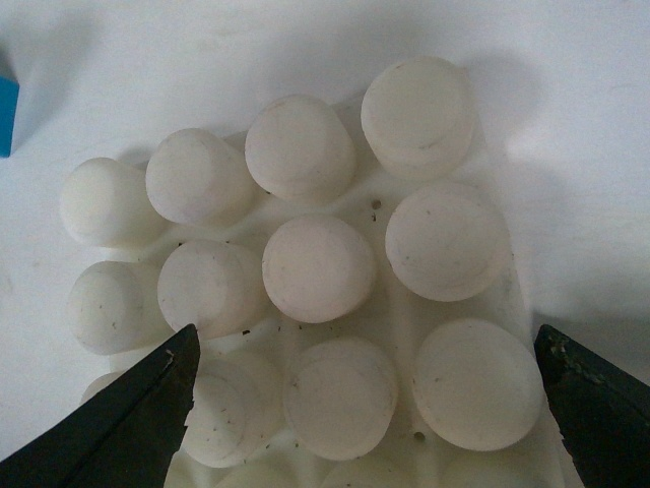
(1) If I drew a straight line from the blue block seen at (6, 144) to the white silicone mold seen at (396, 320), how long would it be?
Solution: ~176 mm
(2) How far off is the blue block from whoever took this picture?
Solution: ~168 mm
